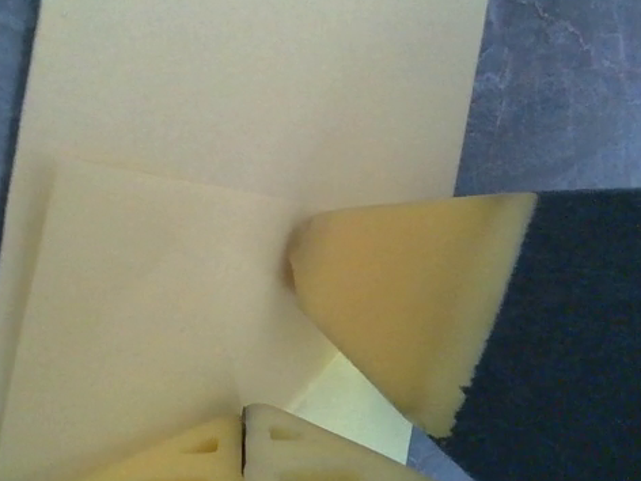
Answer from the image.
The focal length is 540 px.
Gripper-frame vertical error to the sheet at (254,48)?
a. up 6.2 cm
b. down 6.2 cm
a
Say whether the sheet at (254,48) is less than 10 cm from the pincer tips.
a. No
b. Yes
b
